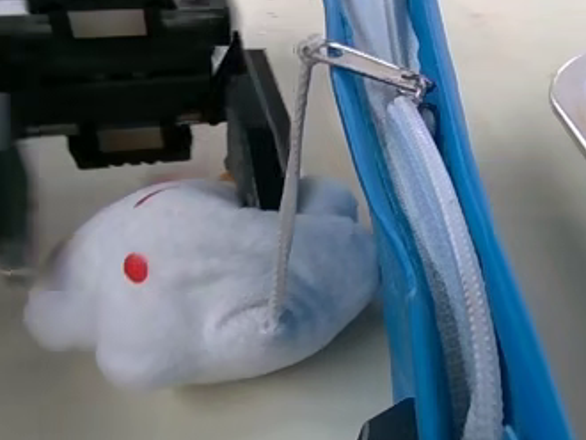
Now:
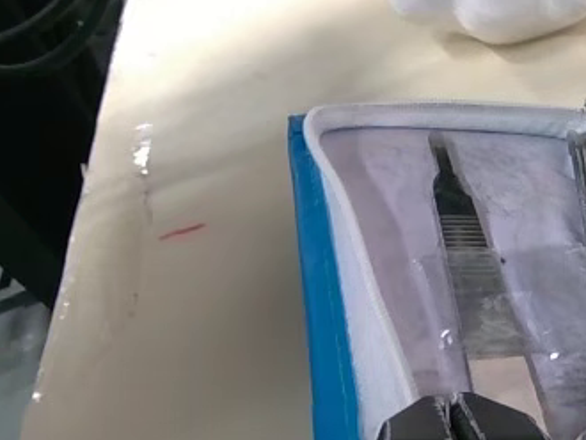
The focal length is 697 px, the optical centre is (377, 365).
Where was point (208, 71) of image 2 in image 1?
hidden
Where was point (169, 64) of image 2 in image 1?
out of view
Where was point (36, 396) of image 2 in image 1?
out of view
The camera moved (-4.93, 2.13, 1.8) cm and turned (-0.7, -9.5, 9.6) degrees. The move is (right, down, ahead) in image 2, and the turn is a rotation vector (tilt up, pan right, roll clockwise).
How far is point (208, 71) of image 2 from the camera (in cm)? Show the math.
In image 1: hidden, so can't triangulate
Depth by eye ≈ 33.8 cm
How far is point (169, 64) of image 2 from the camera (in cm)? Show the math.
In image 1: out of view, so can't triangulate
Depth by eye ≈ 36.1 cm
